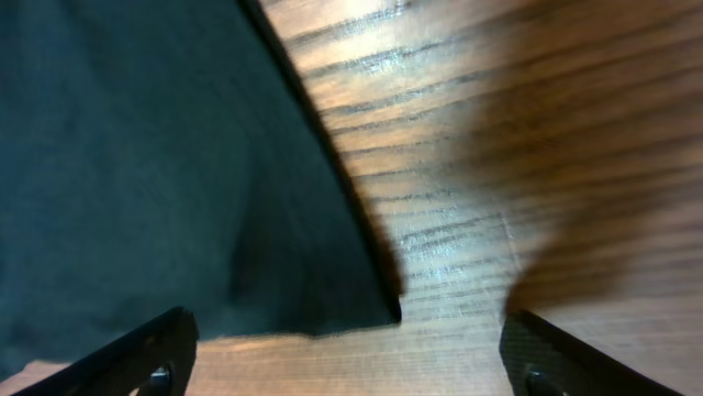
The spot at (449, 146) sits 8 cm from the camera.
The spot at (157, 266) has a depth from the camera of 14 cm.
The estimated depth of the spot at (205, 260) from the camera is 13 cm.
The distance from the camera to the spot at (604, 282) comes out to 9 cm.
